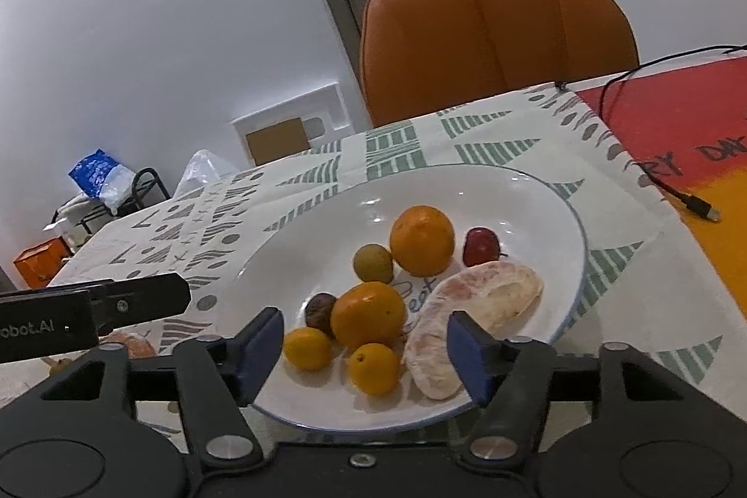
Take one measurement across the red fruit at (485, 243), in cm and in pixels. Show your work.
Actual size ≈ 2.2 cm
Endpoints: (462, 249), (499, 240)
Size in the image = sqrt((499 - 462)^2 + (249 - 240)^2) = 38 px
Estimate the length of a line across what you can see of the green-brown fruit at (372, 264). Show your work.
Actual size ≈ 2.5 cm
Endpoints: (352, 264), (393, 264)
Size in the image = 393 - 352 = 41 px
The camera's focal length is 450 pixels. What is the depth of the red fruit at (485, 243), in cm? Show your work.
Distance = focal length * actual size / size in the image = 450 * 2.2 / 38 = 26.1 cm
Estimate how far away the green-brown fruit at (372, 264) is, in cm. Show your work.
Distance = focal length * actual size / size in the image = 450 * 2.5 / 41 = 27.4 cm
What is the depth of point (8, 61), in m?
1.644
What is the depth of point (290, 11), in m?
1.565
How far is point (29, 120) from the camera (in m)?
1.805
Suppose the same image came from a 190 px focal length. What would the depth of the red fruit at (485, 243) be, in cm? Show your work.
Distance = focal length * actual size / size in the image = 190 * 2.2 / 38 = 11.0 cm
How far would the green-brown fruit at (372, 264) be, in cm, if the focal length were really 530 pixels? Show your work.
Distance = focal length * actual size / size in the image = 530 * 2.5 / 41 = 32.3 cm
